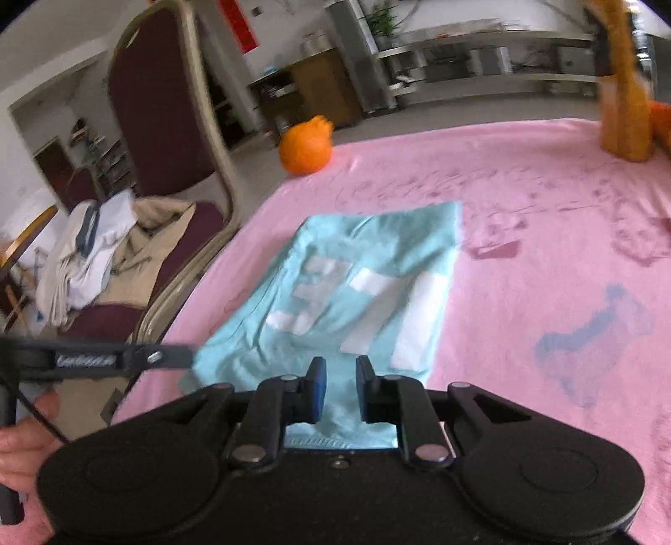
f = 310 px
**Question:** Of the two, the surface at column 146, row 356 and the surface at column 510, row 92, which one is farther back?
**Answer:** surface at column 510, row 92

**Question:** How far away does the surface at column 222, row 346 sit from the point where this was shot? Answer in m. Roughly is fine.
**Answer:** 0.27

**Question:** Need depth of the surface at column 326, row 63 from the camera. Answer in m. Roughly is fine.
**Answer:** 1.75

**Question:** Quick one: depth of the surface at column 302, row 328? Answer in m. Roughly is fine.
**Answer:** 0.26

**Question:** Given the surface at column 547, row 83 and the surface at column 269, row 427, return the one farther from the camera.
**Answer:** surface at column 547, row 83

